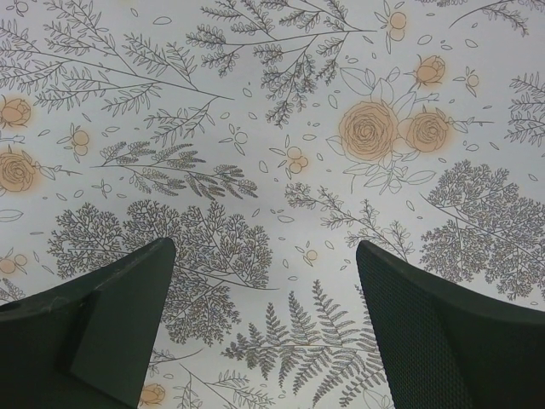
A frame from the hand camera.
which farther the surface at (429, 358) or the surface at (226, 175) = surface at (226, 175)
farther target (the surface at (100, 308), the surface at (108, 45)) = surface at (108, 45)
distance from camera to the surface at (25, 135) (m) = 0.22
